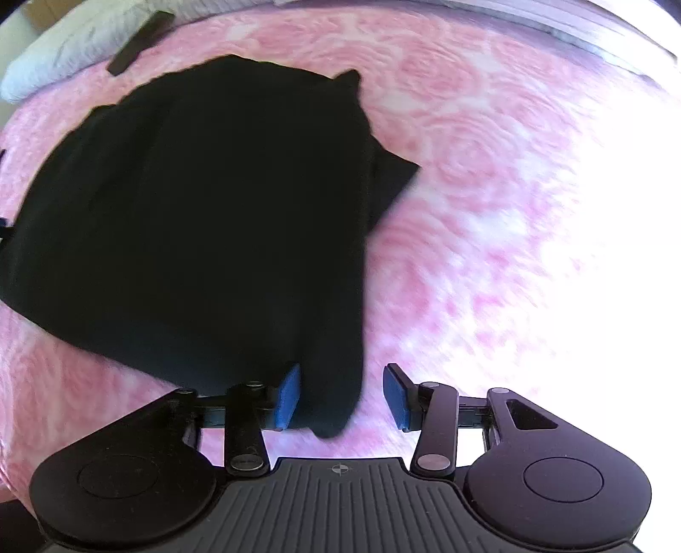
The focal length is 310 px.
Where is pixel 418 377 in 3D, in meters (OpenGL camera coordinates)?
(0.056, -0.058, -0.209)

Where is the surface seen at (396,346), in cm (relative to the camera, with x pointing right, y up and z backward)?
(4.1, -3.7, -21.7)

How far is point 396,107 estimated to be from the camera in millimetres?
275

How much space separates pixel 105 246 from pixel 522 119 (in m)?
0.411

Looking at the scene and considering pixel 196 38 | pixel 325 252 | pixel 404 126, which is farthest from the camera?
pixel 196 38

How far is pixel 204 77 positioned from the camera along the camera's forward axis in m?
0.247

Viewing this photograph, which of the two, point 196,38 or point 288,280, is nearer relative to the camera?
point 288,280

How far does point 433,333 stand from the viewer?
21.7 centimetres

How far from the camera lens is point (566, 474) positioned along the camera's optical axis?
0.142 feet

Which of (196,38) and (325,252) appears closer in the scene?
(325,252)

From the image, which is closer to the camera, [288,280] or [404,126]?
[288,280]

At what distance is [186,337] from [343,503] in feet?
0.588

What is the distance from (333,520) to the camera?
1.64 inches

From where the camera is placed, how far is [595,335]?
0.202m

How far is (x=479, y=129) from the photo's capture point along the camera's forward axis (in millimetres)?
260

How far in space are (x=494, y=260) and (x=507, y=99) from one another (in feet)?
0.668

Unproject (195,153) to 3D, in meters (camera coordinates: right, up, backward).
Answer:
(-0.105, 0.103, -0.202)

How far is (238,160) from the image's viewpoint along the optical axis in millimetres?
203

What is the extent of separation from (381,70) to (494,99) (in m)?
0.129

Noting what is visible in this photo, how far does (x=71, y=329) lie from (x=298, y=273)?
0.207 meters

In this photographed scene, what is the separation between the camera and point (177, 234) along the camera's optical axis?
0.644 feet

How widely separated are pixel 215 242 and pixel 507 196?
23.9cm

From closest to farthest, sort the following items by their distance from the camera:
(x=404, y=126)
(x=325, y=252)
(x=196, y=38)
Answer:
(x=325, y=252) < (x=404, y=126) < (x=196, y=38)
